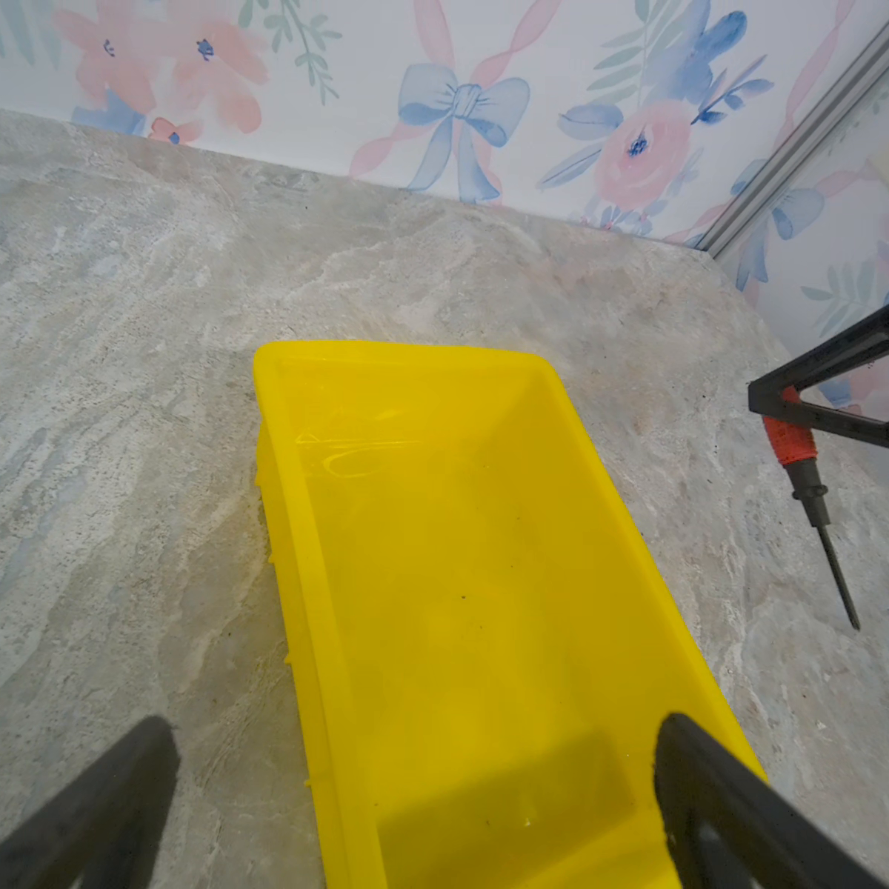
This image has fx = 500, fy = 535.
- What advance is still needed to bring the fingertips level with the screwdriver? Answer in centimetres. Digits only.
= 17.6
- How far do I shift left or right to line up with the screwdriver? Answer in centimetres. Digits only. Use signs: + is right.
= 20.2
